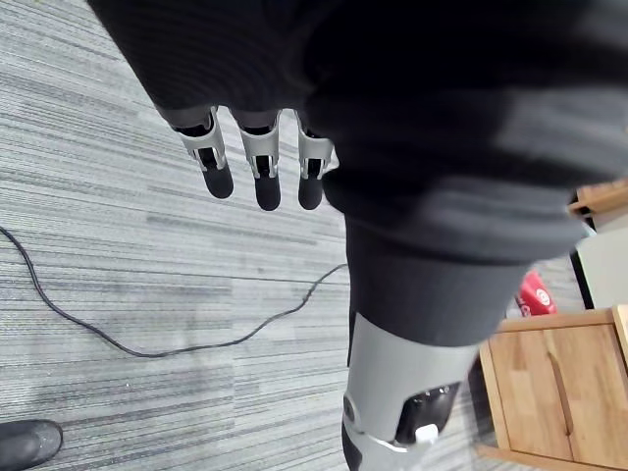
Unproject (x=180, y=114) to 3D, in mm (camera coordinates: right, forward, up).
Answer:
(-54, 114, 50)

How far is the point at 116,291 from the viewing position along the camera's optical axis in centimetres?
53.8

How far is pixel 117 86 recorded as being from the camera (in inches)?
24.64

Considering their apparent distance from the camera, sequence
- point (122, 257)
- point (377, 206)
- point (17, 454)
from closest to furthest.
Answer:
point (377, 206) < point (17, 454) < point (122, 257)

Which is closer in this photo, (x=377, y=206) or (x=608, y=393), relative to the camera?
(x=377, y=206)

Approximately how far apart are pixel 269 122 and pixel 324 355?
68.4 cm

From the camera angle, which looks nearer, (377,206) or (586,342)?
(377,206)

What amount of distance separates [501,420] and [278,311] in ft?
2.906

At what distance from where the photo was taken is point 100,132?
1.921 ft

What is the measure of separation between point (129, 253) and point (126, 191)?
0.405 ft

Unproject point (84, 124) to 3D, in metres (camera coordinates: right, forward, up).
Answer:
(-0.458, 0.575, 0.233)

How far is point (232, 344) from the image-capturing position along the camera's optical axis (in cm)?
62.4

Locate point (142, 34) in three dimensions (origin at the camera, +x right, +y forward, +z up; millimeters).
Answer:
(-41, 68, 48)

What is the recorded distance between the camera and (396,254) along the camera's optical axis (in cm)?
6.2

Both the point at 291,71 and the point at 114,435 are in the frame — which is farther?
the point at 114,435

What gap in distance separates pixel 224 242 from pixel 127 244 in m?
0.181

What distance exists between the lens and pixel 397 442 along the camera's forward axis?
3.67 inches

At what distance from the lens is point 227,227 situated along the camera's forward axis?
67.9 centimetres

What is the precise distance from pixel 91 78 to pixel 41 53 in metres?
0.090

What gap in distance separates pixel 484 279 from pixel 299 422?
71.6 cm

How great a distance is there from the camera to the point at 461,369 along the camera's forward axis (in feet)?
0.276

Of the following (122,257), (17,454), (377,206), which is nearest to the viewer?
(377,206)

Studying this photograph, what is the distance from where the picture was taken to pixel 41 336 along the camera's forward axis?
470mm
